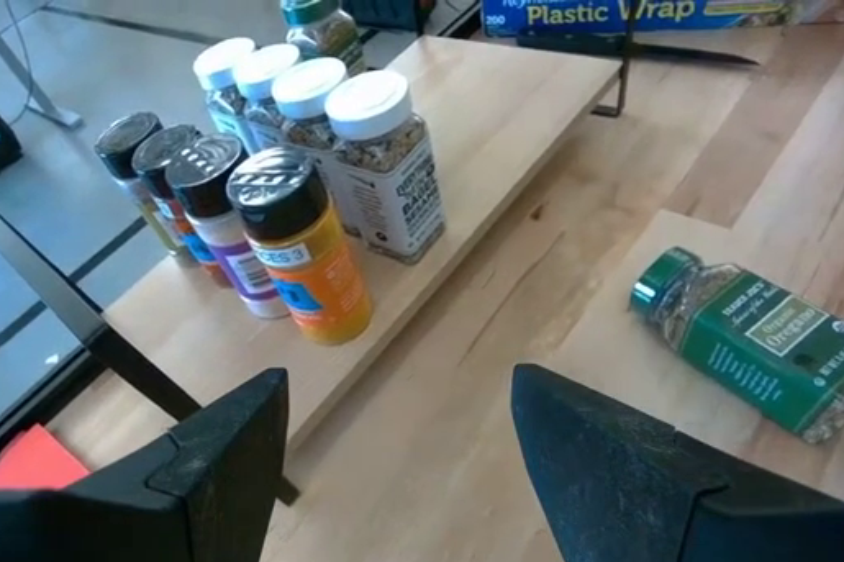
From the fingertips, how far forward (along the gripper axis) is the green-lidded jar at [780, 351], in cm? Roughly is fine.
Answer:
12 cm or so.
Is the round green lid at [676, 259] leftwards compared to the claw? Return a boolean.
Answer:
False
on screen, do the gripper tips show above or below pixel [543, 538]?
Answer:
The gripper tips appear above pixel [543, 538] in the camera image.
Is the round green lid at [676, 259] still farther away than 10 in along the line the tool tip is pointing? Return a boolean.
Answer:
False
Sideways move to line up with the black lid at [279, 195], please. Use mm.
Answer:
About 40 mm left.
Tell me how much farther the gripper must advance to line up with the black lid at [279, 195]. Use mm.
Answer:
141 mm from the fingertips.
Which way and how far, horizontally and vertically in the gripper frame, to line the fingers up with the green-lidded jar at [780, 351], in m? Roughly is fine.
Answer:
Go 0.19 m right and 0.05 m down.
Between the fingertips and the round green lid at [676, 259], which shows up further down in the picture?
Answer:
The fingertips are further down in the picture.
